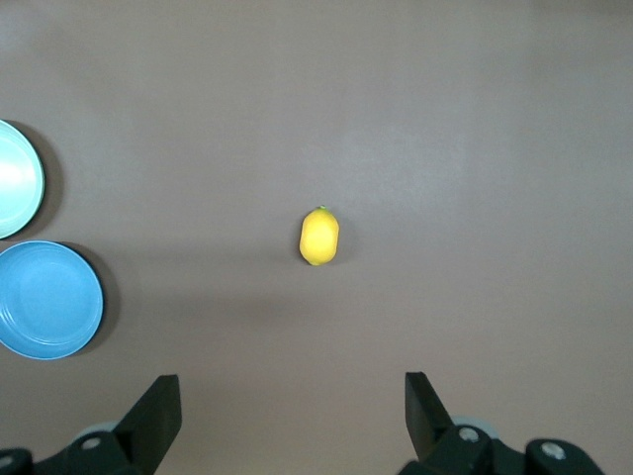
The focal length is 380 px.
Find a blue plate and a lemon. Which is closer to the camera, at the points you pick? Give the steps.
Blue plate: at (51, 296), depth ≈ 63.7 cm
Lemon: at (319, 230), depth ≈ 56.9 cm
Depths: 56.9 < 63.7
Closer: lemon
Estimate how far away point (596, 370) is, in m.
0.64
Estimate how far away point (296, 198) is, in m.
0.62
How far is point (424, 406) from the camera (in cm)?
12.2
